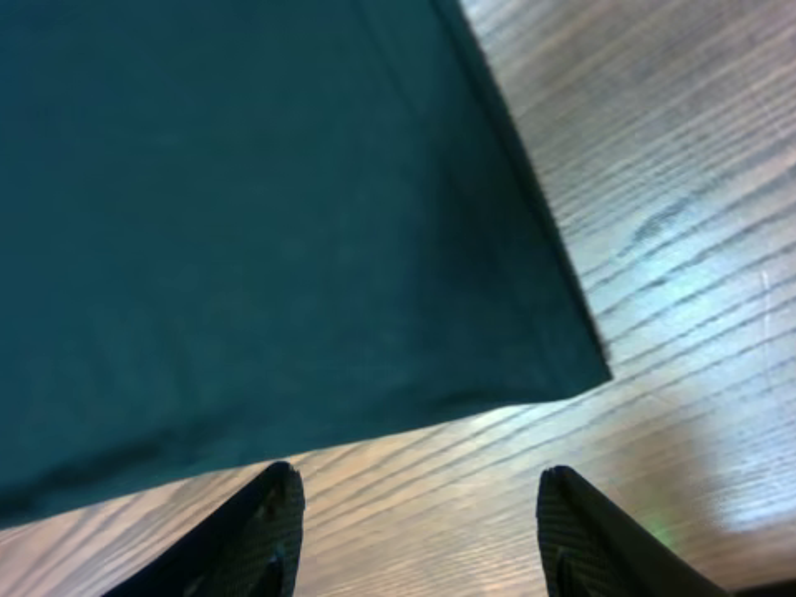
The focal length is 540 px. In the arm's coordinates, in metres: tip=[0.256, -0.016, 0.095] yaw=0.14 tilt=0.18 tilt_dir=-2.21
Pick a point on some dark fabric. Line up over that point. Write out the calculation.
Dark fabric: at (232, 272)
Where the gripper would land: (456, 246)
Gap right in the picture ≈ -0.081 m
Gap up in the picture ≈ -0.016 m
Picture right, in the arm's axes = (cos(yaw), sin(yaw)) = (cos(0.14), sin(0.14)) = (0.990, 0.140)
Picture up, in the arm's axes = (-sin(yaw), cos(yaw)) = (-0.140, 0.990)
Move = gap right × picture right + gap up × picture up = -0.081 × (0.990, 0.140) + (-0.016) × (-0.140, 0.990) = (-0.078, -0.027) m
Target = tip + move = (0.256, -0.016) + (-0.078, -0.027) = (0.178, -0.043) m
Length of the move = √((-0.078)² + (-0.027)²) = 0.083 m
Lined up before the move (within 0.02 m)? 0.083 ≥ 0.02, so no
